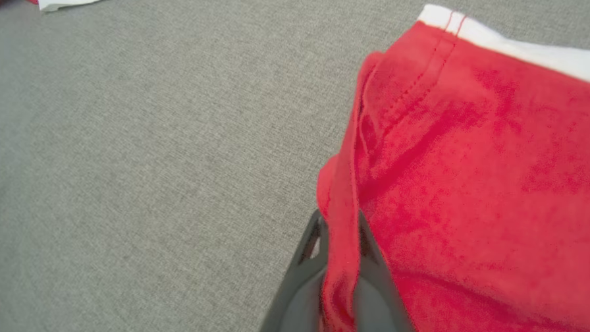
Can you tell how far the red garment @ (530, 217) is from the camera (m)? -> around 0.135 meters
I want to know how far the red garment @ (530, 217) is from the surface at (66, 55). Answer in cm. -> around 34.7 centimeters
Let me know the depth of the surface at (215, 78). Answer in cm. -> around 22.2 centimeters
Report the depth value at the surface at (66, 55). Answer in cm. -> around 28.3 centimeters
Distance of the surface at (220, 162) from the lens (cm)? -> around 19.2 centimeters
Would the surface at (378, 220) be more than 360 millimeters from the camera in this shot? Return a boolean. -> false
